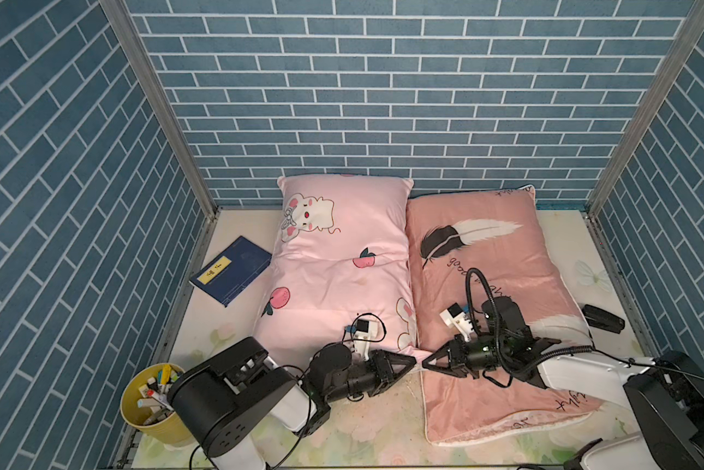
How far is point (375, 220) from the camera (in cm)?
104.2
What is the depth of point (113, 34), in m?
0.837
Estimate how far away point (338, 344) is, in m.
0.719
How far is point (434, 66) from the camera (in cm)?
92.9
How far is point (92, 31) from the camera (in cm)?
77.7
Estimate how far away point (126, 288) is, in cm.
86.8
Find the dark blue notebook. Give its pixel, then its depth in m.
(237, 265), 1.089 m
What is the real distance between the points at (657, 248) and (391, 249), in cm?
65.2
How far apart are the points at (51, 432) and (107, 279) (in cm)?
28.0
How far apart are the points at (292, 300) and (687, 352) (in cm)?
88.4
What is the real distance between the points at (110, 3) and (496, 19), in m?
0.785
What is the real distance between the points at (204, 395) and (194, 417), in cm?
2.5
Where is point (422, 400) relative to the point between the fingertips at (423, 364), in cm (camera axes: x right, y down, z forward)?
0.2, 8.5, 3.1
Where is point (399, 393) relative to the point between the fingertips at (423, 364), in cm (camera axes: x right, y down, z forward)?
-4.7, 7.9, 5.1
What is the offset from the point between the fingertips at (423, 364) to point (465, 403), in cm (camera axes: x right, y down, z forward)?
9.1, 8.6, 1.7
